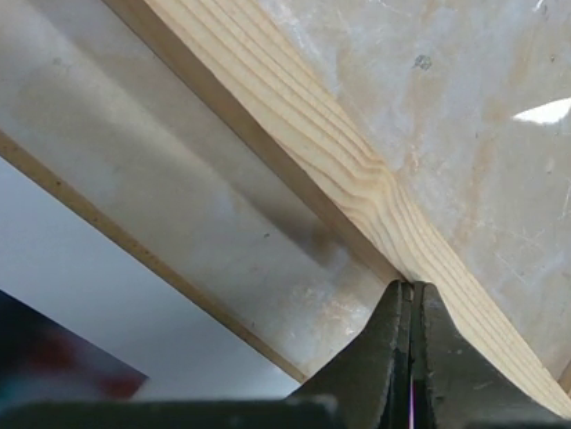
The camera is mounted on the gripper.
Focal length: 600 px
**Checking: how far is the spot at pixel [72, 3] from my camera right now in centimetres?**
Looks like 10.9 centimetres.

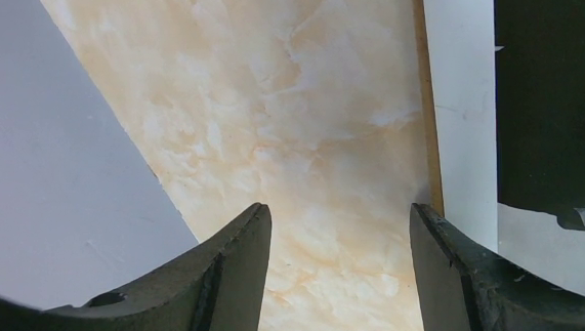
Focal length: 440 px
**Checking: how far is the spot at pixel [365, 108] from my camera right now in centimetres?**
Looks like 13.6 centimetres.

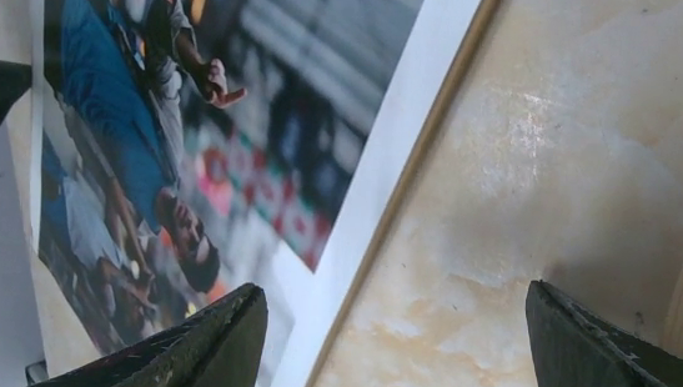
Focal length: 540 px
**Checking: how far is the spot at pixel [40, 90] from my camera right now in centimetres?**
Looks like 40.0 centimetres.

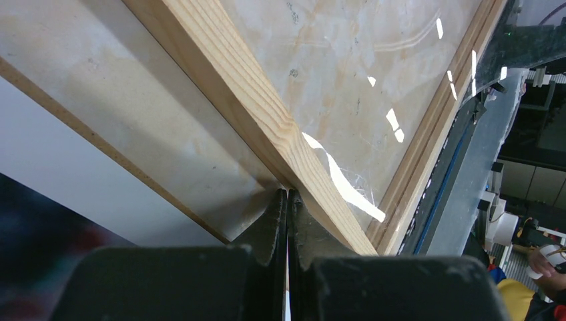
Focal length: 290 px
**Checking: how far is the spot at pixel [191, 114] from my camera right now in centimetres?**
Looks like 10.4 centimetres.

